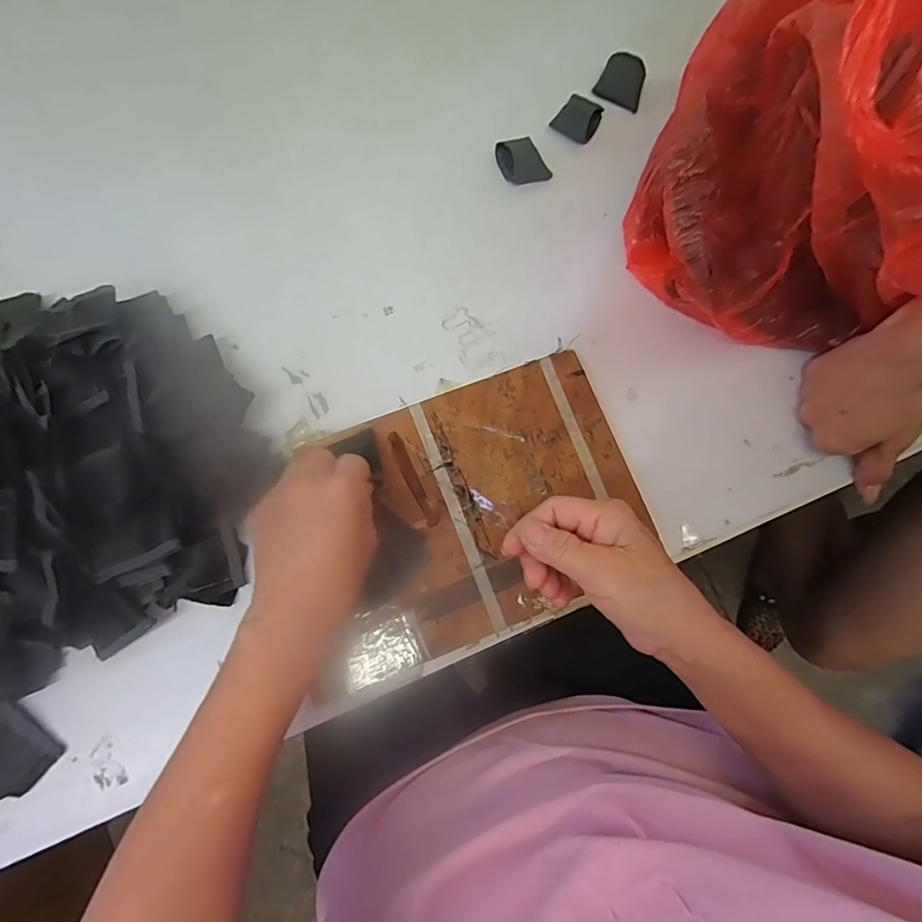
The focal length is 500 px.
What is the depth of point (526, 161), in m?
0.417
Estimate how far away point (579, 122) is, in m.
0.432
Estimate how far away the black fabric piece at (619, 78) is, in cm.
44.3
